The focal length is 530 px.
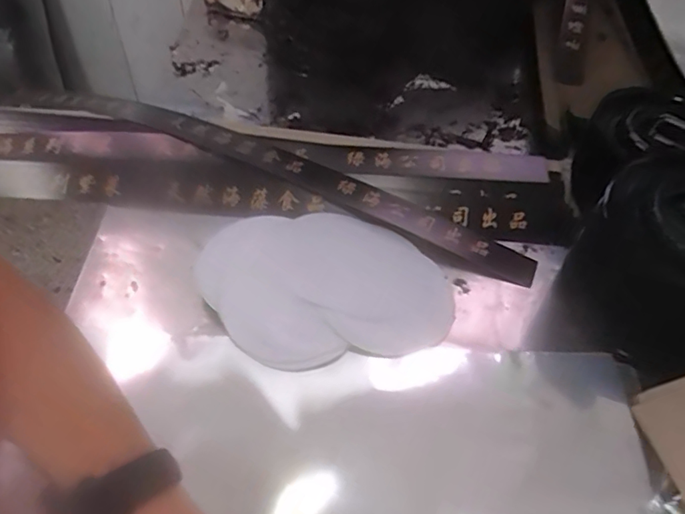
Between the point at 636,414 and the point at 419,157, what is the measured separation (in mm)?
322

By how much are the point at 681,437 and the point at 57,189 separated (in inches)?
24.35

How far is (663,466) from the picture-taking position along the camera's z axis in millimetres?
390

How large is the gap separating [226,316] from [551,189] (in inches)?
14.33

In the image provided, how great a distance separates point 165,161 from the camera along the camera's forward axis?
580 millimetres

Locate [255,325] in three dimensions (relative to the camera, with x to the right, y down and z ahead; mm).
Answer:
(-76, 59, 460)

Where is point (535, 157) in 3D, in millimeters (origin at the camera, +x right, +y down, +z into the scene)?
(216, -111, 598)

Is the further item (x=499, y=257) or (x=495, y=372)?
(x=499, y=257)

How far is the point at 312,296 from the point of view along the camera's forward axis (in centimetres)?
47.6

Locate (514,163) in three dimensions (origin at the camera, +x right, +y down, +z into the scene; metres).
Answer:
(0.192, -0.105, 0.599)

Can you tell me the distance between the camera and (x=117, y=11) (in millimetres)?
1380

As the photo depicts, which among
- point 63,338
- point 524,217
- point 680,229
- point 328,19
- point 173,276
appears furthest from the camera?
point 328,19

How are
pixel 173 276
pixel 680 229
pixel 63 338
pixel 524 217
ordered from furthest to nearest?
pixel 524 217, pixel 173 276, pixel 680 229, pixel 63 338

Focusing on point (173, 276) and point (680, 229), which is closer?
point (680, 229)

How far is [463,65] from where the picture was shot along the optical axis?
724 millimetres

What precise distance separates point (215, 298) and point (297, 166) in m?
0.177

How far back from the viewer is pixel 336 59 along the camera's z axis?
0.692 metres

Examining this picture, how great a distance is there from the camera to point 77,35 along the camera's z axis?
1.401 m

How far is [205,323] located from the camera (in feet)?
1.528

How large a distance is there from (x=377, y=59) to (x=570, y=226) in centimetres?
34.0

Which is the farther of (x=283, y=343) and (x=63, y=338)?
(x=283, y=343)

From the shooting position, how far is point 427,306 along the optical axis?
0.487m

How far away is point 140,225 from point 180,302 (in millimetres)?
113
